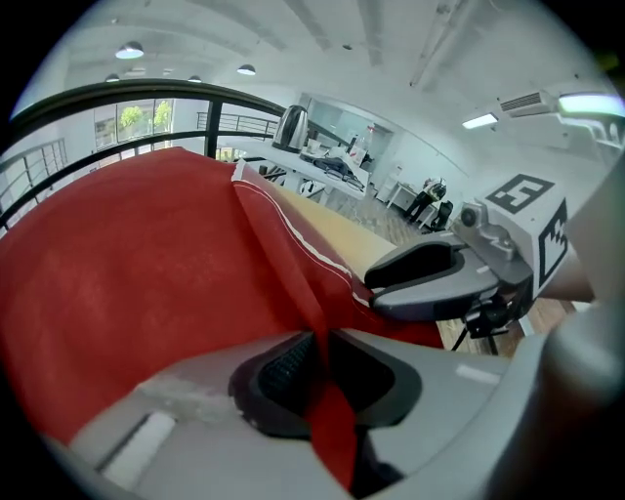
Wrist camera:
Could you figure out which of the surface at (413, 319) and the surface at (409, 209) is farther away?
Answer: surface at (409, 209)
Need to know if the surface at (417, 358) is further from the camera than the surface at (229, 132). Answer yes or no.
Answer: No.
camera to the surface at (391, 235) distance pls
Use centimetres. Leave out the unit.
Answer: 241
